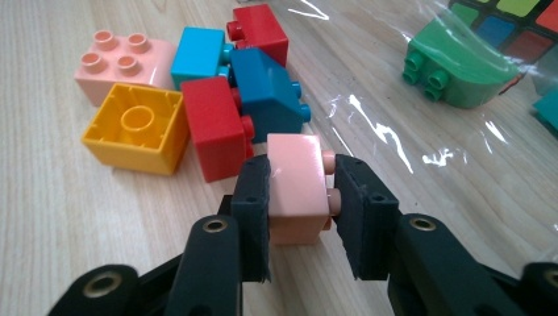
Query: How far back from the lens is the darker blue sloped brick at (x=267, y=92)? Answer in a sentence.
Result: Measured from the camera, the darker blue sloped brick at (x=267, y=92) is 12 centimetres away.
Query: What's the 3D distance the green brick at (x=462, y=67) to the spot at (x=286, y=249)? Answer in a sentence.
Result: The distance from the green brick at (x=462, y=67) to the spot at (x=286, y=249) is 12 centimetres.
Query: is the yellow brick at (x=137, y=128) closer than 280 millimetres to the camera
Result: Yes.
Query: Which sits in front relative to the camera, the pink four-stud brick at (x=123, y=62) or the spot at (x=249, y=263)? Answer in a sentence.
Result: From the camera's viewpoint, the closer of the pink four-stud brick at (x=123, y=62) and the spot at (x=249, y=263) is the spot at (x=249, y=263).
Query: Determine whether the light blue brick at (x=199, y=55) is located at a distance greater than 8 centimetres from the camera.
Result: Yes.
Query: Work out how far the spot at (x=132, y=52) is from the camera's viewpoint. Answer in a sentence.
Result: From the lens, the spot at (x=132, y=52) is about 14 centimetres away.
